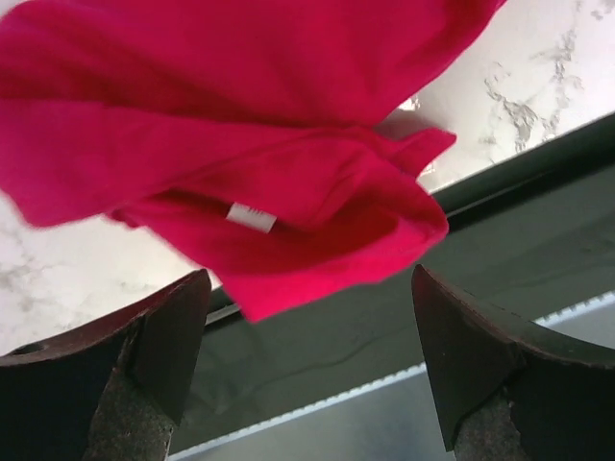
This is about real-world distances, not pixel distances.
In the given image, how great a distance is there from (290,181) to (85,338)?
0.12m

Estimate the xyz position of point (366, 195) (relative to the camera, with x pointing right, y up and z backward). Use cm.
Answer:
(2.8, 1.9, -19.8)

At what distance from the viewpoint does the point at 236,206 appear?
0.19m

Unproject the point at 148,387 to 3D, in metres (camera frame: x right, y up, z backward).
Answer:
(-0.042, -0.039, -0.094)

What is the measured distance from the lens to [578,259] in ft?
0.89

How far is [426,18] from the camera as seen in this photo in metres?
0.16

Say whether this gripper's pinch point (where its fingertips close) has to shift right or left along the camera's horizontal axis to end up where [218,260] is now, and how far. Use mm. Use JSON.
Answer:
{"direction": "left", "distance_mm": 47}

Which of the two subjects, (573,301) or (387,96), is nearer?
(387,96)

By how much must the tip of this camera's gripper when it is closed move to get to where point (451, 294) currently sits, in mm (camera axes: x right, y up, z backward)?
(43, 0, 38)

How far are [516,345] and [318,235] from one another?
13.1 cm

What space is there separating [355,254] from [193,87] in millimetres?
109

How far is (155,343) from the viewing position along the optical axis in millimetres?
98

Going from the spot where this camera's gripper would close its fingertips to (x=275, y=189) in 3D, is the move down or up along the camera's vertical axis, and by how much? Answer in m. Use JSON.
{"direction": "up", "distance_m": 0.040}

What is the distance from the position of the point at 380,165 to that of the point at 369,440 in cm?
29.7

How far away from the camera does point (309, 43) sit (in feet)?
0.51

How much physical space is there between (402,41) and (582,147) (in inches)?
6.04

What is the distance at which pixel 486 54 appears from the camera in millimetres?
196

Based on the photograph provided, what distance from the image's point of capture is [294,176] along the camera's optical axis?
18.4 cm

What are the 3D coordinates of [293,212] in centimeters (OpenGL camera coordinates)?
(-1.0, 1.0, -19.3)

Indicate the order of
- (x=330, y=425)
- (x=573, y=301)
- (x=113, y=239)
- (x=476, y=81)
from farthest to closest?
(x=330, y=425)
(x=573, y=301)
(x=113, y=239)
(x=476, y=81)

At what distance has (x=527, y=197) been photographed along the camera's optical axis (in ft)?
0.81

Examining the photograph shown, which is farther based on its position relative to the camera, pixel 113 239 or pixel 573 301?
pixel 573 301

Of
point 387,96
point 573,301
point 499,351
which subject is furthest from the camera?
point 573,301

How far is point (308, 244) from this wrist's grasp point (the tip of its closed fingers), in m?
0.05

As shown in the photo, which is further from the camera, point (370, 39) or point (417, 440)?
point (417, 440)

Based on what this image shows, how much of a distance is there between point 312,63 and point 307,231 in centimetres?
8.2

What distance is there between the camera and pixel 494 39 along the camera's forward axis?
0.19 metres
